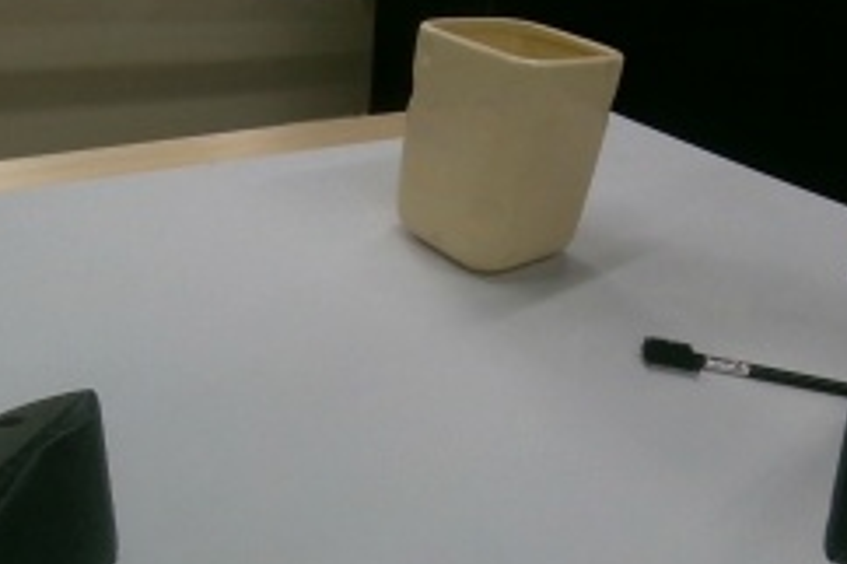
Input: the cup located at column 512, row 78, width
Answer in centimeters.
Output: 9.9 centimeters
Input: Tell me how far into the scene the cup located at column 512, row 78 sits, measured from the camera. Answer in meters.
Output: 0.338 meters
